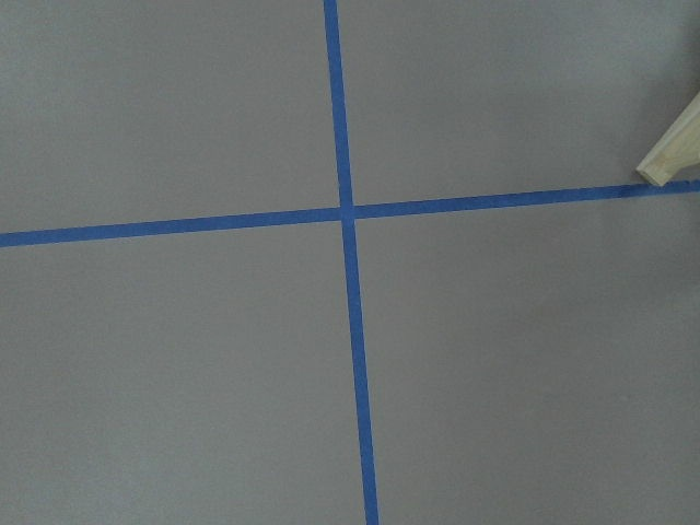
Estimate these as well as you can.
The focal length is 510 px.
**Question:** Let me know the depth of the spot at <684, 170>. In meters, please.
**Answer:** That's 0.392 meters.

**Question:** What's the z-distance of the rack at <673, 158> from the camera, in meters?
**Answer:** Its depth is about 0.373 meters.

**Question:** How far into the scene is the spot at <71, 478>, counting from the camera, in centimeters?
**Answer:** 37.9 centimeters, roughly.

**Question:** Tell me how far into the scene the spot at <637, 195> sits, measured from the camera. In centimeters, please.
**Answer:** I'd estimate 39.2 centimeters.

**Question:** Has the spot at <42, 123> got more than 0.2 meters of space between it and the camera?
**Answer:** yes

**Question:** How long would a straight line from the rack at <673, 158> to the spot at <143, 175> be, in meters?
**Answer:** Straight line: 0.390 meters.

